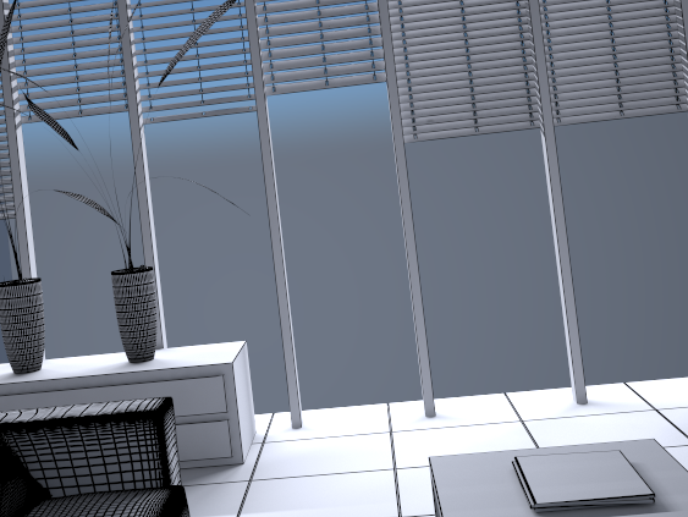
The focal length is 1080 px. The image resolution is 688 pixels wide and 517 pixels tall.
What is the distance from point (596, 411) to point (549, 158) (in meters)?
1.20

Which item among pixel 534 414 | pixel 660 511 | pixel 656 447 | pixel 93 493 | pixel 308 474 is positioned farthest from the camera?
pixel 534 414

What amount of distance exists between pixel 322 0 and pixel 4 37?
1597 mm

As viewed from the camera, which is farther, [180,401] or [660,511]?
[180,401]

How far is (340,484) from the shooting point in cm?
446

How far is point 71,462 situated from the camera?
354cm

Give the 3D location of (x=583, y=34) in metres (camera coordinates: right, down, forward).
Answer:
(1.19, -1.12, 5.40)

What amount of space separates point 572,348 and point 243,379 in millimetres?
1592

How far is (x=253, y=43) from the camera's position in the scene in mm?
5284

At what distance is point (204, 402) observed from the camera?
4845 mm

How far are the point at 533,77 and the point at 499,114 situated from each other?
0.25 meters

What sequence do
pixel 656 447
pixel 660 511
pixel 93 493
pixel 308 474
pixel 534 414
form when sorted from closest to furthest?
1. pixel 660 511
2. pixel 656 447
3. pixel 93 493
4. pixel 308 474
5. pixel 534 414

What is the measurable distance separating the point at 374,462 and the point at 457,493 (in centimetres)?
180

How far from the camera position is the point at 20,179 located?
17.6ft

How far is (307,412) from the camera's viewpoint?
5766 millimetres

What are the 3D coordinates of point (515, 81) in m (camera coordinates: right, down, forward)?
(0.85, -0.88, 5.40)

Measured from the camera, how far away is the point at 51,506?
347cm

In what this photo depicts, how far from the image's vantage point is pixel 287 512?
13.7 ft

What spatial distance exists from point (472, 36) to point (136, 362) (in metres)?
2.30

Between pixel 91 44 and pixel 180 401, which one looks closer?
pixel 180 401

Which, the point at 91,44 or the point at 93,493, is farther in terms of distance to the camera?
the point at 91,44

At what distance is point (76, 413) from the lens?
3594 mm

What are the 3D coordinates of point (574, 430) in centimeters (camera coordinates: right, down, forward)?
(100, 74, 495)
